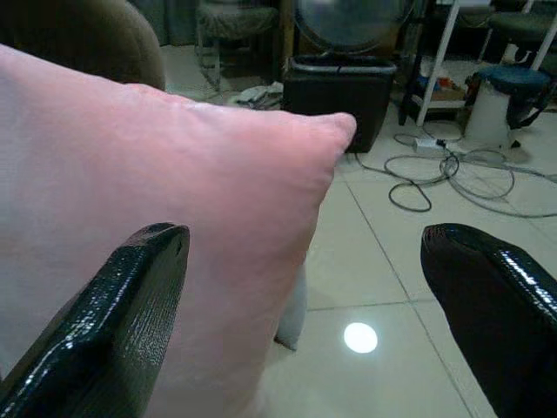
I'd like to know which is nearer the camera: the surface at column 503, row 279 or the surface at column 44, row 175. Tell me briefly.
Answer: the surface at column 503, row 279
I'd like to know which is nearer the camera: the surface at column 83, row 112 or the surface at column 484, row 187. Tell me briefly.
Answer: the surface at column 83, row 112
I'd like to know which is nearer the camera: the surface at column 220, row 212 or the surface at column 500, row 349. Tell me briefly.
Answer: the surface at column 500, row 349
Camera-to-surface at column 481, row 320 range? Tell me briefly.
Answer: About 8.0 centimetres from the camera.
